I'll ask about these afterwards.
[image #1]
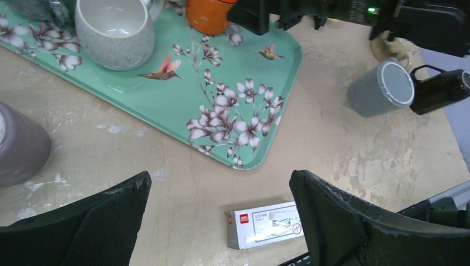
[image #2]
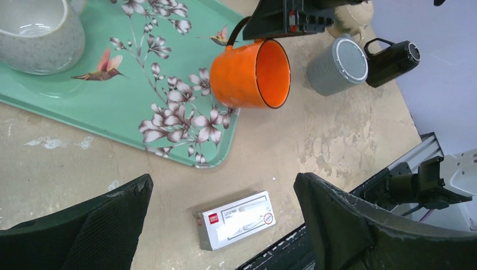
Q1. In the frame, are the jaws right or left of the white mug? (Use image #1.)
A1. Right

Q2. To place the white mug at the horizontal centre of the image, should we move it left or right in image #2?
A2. Right

